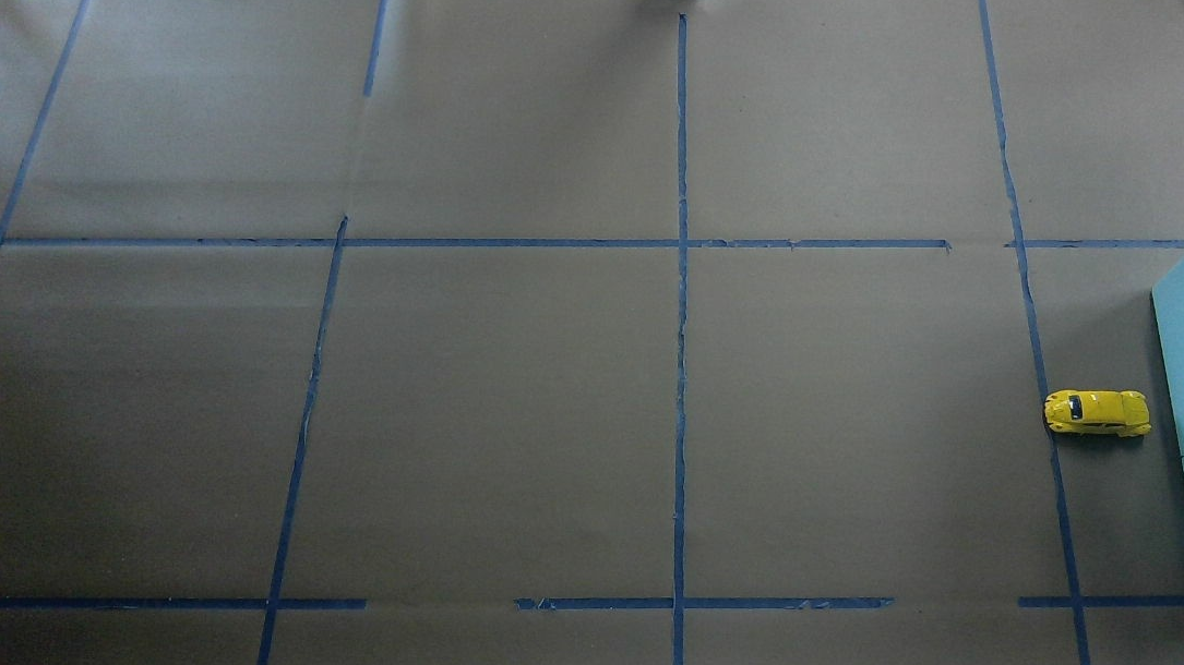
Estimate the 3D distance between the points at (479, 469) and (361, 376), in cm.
17.1
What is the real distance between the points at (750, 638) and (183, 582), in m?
0.56
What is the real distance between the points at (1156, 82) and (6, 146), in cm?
144.2
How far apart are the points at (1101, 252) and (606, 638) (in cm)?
70.3
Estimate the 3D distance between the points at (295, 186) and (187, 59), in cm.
25.2
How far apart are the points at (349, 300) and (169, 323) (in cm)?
20.0
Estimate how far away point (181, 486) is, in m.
0.79
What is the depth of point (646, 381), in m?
0.84
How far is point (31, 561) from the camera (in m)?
0.76
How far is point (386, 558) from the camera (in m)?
0.77
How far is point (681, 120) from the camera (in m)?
0.96
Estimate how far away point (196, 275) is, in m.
0.88
